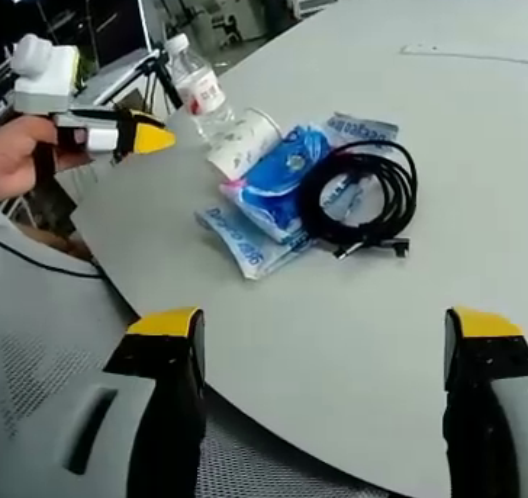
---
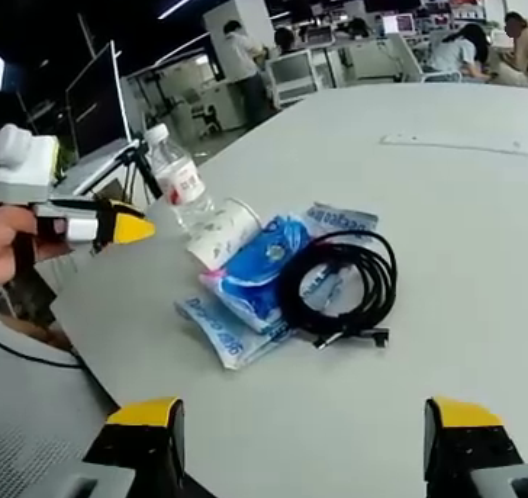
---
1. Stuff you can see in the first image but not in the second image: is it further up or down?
Down.
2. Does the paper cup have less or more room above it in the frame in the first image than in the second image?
Less.
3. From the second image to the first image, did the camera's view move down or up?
Down.
